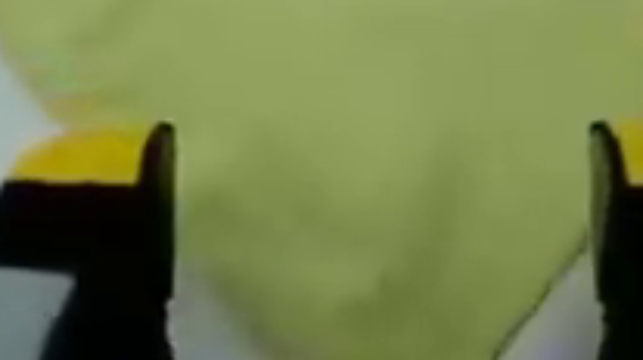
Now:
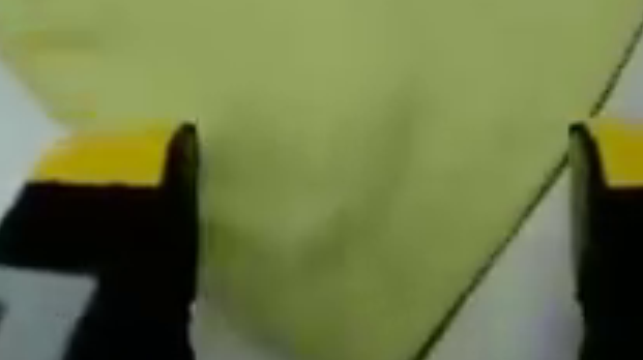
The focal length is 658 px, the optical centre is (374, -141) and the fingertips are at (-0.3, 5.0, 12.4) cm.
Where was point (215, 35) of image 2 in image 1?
[262, 94]
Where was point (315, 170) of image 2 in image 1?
[358, 228]
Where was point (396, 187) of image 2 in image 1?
[436, 246]
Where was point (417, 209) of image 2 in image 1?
[463, 270]
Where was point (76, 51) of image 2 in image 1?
[127, 107]
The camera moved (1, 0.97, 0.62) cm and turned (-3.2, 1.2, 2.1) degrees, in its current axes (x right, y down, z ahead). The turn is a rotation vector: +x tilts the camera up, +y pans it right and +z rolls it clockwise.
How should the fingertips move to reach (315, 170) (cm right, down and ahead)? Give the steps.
In image 1: (358, 228)
Lens distortion: too large to triangulate
Depth ≈ 13.5 cm
Right of the camera ≈ -1.3 cm
Down from the camera ≈ 7.0 cm
Offset = (right, down, depth) - fingertips = (-1.3, 7.0, 13.5) - (-0.3, 5.0, 12.4) = (-1.0, 2.0, 1.1) cm
Would closing now pinch that exact spot? no
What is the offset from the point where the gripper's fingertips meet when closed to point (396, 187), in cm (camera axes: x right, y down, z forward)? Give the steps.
In image 1: (436, 246)
Lens distortion: too large to triangulate
Depth ≈ 13.5 cm
Right of the camera ≈ 0.5 cm
Down from the camera ≈ 7.4 cm
Offset = (right, down, depth) - fingertips = (0.5, 7.4, 13.5) - (-0.3, 5.0, 12.4) = (0.8, 2.4, 1.1) cm
Would closing now pinch that exact spot? no
